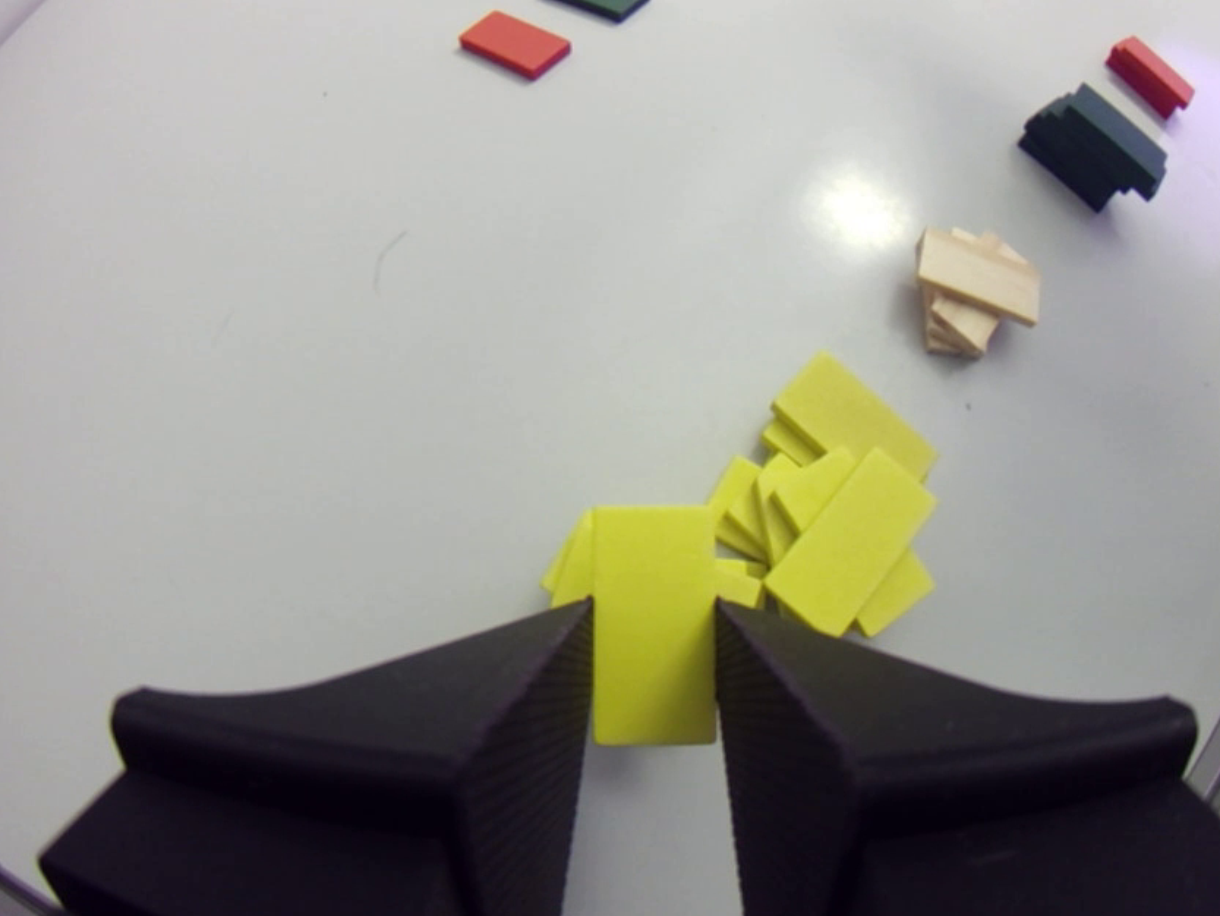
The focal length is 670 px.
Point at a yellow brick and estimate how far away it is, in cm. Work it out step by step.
Pixel: (656, 572)
Endpoints: (655, 507), (655, 743)
Span in the image = 743 - 507 = 236 px
Actual span: about 5.0 cm
Depth = focal length * actual span / span in the image = 670 * 5.0 / 236 = 14.2 cm
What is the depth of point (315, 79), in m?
0.220
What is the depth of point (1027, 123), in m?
0.201
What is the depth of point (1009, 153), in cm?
20.8
